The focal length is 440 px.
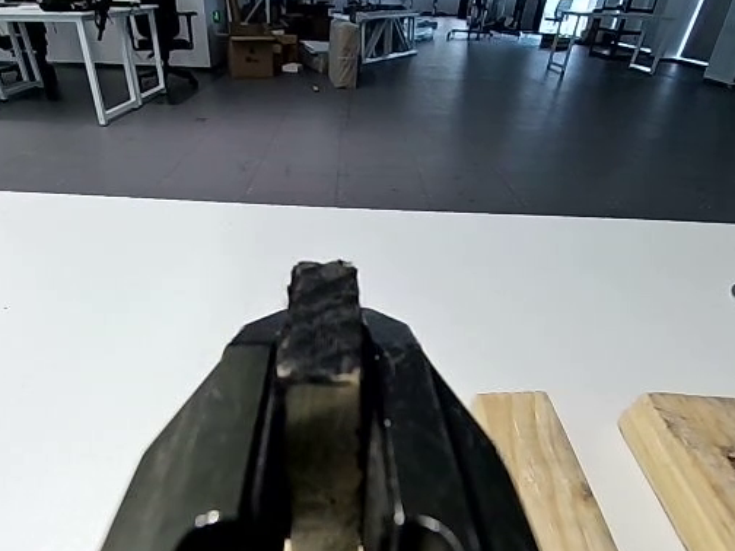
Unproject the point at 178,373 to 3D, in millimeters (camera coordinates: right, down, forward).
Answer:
(-90, 47, 204)

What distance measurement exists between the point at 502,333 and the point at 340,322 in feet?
0.619

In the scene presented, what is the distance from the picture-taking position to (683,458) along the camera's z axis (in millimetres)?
165

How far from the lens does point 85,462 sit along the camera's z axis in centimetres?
16.4

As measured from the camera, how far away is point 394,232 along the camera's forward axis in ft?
1.075

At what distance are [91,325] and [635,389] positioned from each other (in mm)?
275

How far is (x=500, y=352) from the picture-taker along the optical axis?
0.755 feet

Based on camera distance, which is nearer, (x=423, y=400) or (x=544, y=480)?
(x=423, y=400)

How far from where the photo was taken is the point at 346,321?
73mm

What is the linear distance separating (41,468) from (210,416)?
158 millimetres

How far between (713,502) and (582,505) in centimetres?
4.7

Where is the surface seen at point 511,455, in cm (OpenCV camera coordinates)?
(5.1, 6.5, 15.9)

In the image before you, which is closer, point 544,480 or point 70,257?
point 544,480

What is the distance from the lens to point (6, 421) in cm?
17.6

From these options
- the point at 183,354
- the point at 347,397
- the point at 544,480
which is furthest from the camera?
the point at 183,354

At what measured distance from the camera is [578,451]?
0.184 metres

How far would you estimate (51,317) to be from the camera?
23.1 centimetres

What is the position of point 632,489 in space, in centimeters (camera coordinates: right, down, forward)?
(10.1, 8.2, 17.2)

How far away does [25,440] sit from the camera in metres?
0.170

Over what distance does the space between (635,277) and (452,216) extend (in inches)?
5.04

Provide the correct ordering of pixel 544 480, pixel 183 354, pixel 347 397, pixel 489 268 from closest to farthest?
pixel 347 397, pixel 544 480, pixel 183 354, pixel 489 268

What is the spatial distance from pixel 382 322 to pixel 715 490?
151 millimetres

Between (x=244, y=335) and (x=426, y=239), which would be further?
(x=426, y=239)
